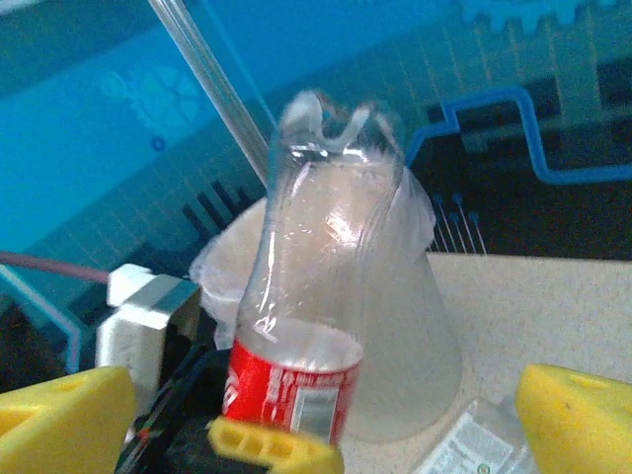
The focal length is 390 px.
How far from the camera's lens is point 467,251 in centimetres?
71.7

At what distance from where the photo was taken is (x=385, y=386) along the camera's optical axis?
43.6 cm

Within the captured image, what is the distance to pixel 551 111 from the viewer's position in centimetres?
48.1

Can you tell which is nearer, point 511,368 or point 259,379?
point 259,379

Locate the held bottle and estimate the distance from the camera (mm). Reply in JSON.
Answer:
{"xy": [311, 276], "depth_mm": 168}

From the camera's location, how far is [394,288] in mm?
387

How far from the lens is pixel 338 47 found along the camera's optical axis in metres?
0.602

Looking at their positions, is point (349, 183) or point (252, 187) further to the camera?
point (252, 187)

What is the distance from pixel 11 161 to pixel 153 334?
597 mm

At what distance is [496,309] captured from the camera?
59.1 cm

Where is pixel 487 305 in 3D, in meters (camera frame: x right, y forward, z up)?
(0.267, 0.605, -0.102)

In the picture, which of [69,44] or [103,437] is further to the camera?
[69,44]

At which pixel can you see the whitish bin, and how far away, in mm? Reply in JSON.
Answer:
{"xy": [415, 336], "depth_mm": 428}

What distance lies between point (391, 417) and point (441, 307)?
0.147m

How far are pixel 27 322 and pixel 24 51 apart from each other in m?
0.598

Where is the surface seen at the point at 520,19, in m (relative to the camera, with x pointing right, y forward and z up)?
(0.233, 0.438, 0.254)

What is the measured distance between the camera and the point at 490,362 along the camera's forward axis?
525mm

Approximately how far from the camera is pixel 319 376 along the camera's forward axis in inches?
6.80

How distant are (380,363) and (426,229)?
0.506 feet
